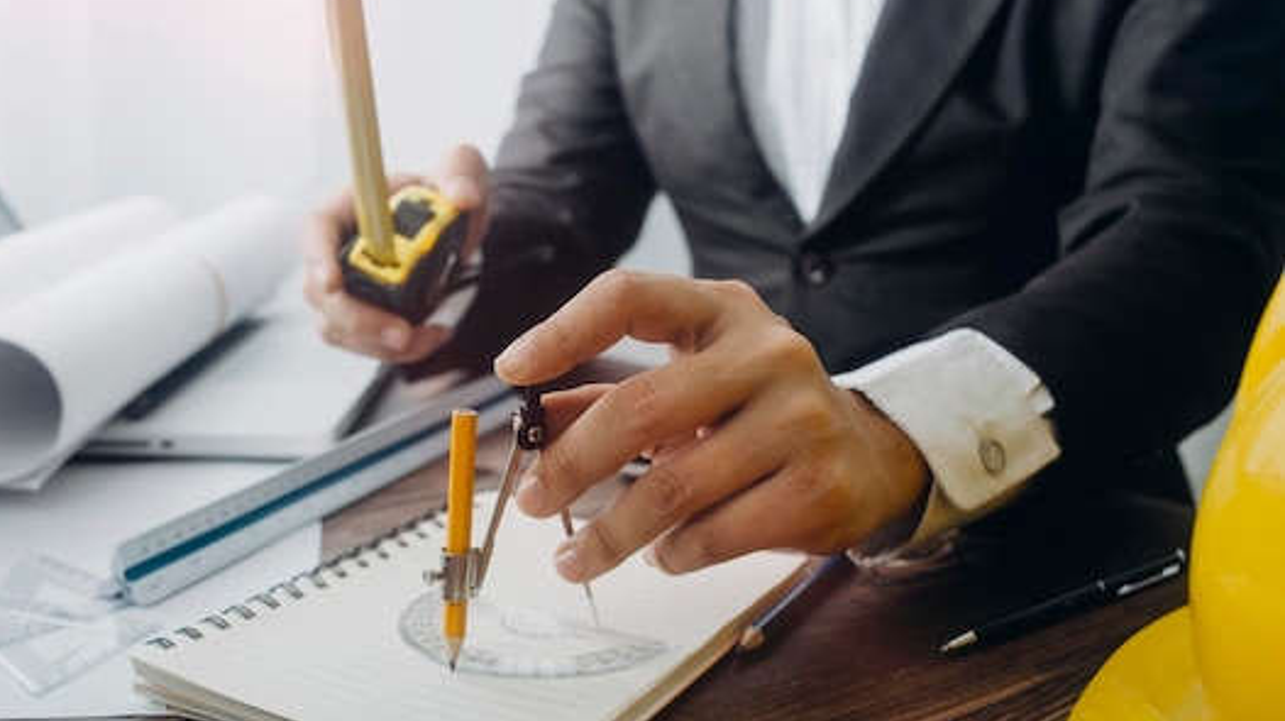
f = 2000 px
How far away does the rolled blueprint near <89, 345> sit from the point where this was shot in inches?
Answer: 34.1 inches
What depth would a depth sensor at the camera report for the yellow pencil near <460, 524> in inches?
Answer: 25.4 inches
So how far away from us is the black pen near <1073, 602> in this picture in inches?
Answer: 27.9 inches
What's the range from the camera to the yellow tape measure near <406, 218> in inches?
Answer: 35.5 inches
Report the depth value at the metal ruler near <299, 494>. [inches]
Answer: 31.6 inches
